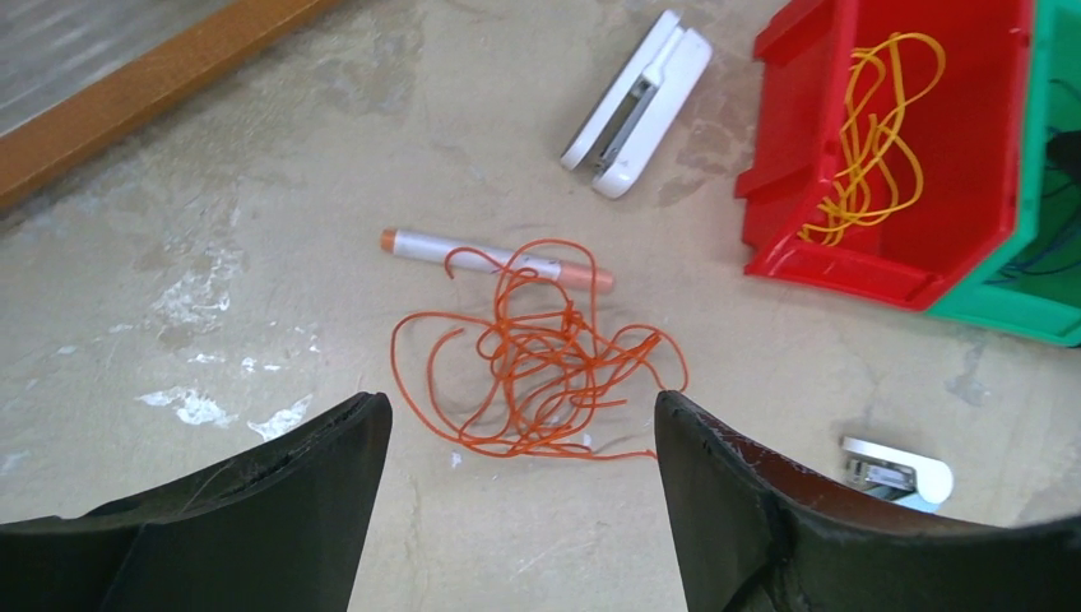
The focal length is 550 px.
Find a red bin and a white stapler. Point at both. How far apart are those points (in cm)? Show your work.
Red bin: pixel (955, 121), depth ≈ 31.2 cm
White stapler: pixel (625, 128), depth ≈ 29.2 cm
Offset in the image plane ≈ 19.4 cm
Depth offset = 31.2 - 29.2 = 2.0 cm
Distance = √(offset in the image plane² + depth offset²) = √(19.4² + 2.0²) = 19.5 cm
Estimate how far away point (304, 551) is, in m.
0.095
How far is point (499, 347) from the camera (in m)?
0.290
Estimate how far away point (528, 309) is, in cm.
29.7
